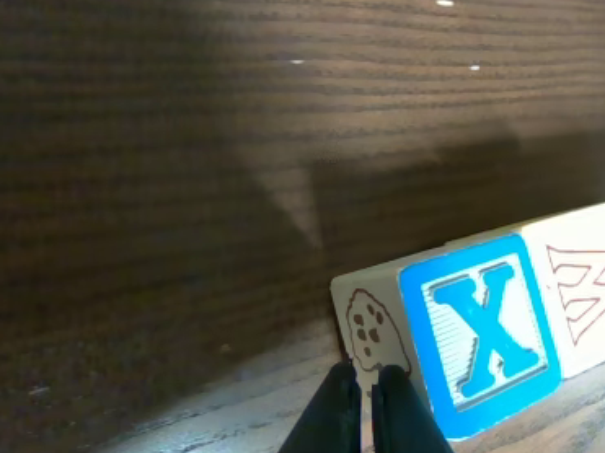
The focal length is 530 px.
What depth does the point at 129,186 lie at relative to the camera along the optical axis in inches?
3.75

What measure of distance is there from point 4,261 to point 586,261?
0.103 meters

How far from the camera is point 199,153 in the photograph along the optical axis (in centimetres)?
10.0

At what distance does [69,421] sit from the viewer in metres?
0.094

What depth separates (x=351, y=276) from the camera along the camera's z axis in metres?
0.106

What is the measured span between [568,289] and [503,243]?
0.059 feet

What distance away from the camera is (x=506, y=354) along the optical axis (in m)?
0.091

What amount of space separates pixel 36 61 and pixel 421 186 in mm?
81

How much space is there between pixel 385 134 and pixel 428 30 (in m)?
0.029

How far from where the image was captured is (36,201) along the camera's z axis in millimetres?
89

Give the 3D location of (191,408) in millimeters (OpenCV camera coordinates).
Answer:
(-20, 34, 104)

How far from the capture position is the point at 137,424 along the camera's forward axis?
9.9cm

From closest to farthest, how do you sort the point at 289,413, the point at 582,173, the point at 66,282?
the point at 66,282 → the point at 289,413 → the point at 582,173

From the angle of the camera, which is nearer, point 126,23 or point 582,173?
point 126,23

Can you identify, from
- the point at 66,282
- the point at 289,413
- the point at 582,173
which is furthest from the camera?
the point at 582,173

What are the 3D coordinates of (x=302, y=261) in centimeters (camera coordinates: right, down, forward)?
(0.0, 0.7, 11.2)

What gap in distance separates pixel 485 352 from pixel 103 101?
0.255ft

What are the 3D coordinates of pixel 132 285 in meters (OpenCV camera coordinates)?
(-0.029, 0.010, 0.097)

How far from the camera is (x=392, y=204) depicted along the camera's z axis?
122 millimetres

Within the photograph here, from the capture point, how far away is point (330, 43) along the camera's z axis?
0.111 metres

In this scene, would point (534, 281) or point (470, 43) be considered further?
point (470, 43)

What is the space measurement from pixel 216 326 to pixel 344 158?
4.3 centimetres
